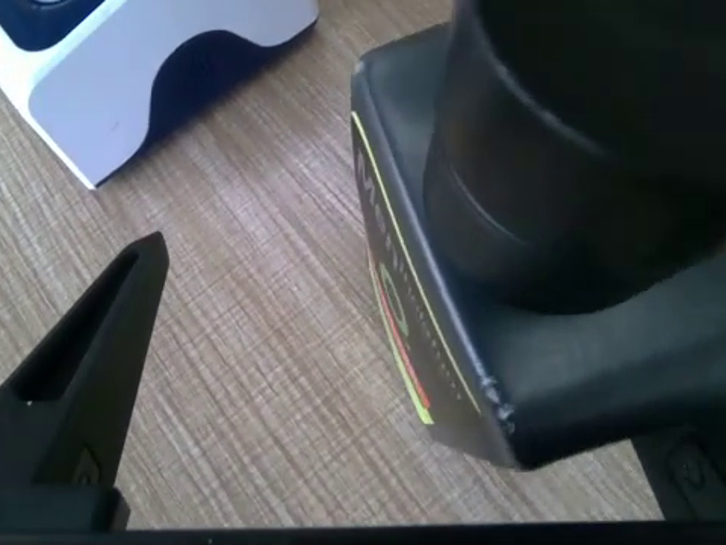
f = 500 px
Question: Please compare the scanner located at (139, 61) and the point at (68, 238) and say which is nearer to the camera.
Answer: The scanner located at (139, 61).

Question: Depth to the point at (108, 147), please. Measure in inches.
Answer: 6.4 inches or so.

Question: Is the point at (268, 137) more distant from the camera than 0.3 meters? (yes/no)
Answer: no

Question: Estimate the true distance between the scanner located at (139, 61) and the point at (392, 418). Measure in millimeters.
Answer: They're about 138 millimeters apart.

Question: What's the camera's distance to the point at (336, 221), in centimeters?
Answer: Depth: 17.3 centimeters.

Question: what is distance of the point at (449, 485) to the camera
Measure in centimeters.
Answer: It's about 15.1 centimeters away.

